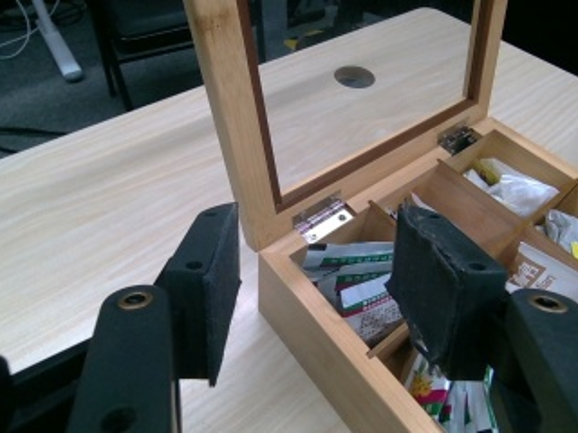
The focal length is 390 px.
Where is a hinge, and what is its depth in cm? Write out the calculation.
Location: (329, 213)
Opposite edges: (314, 206), (330, 232)
Span in pixels = sqrt((330 - 314)^2 + (232 - 206)^2) = 31 px
True span: about 1.9 cm
Depth = focal length * true span / span in pixels = 390 * 1.9 / 31 = 23.9 cm
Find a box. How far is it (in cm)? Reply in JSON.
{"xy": [419, 100], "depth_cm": 26.8}
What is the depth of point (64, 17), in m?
1.785
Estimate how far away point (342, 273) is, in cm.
21.5
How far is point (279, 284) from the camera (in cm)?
21.9
